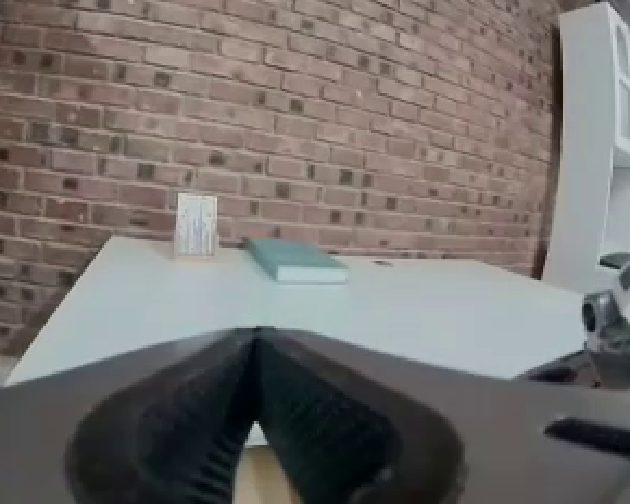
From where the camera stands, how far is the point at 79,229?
64.9cm

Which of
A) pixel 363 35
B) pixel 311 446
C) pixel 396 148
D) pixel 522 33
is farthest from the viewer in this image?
pixel 522 33

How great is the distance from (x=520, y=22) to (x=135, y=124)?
5.245 feet

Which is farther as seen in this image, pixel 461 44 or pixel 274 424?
pixel 461 44

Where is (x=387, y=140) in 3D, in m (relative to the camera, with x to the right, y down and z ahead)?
(0.229, -0.330, 0.960)

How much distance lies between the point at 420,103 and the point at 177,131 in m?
0.762

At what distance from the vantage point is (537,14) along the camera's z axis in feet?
3.921

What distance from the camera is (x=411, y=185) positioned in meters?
1.043

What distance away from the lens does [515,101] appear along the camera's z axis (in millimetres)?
1206

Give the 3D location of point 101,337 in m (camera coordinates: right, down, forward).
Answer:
(-0.231, 0.107, 0.322)

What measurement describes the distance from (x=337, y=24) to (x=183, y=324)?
86.4cm

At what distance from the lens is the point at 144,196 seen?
2.293 ft

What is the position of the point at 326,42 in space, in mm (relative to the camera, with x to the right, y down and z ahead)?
(53, -573, 792)

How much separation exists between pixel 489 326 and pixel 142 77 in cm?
89.8

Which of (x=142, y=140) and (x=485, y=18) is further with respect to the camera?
(x=485, y=18)

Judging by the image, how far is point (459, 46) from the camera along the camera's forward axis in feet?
3.300

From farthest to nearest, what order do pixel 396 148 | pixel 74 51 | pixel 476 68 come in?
1. pixel 476 68
2. pixel 396 148
3. pixel 74 51

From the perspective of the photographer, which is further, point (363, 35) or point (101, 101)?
point (363, 35)

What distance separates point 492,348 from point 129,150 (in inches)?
32.04

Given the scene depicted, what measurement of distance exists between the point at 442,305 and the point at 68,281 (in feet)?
2.776

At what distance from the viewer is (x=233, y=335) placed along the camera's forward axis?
0.106 m

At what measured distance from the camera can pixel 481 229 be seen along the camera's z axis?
1257 millimetres

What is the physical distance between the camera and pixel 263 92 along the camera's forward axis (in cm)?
75.6
